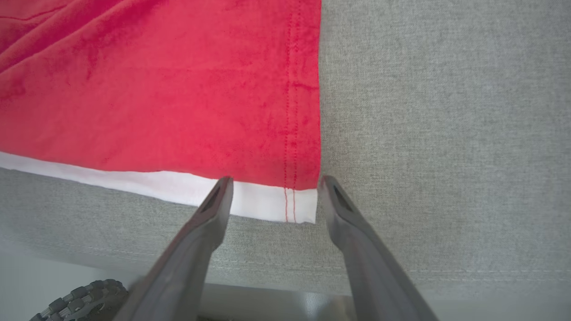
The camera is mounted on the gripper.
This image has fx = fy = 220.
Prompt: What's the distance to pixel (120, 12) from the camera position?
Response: approx. 13.7 cm

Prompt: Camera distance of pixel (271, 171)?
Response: approx. 12.5 cm

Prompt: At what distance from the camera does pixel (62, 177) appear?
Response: approx. 15.8 cm

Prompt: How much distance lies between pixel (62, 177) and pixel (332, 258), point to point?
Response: approx. 20.4 cm

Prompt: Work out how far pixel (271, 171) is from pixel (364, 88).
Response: approx. 7.0 cm

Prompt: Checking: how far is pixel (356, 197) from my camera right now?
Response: approx. 12.4 cm

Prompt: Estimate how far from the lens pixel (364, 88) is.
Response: approx. 12.4 cm

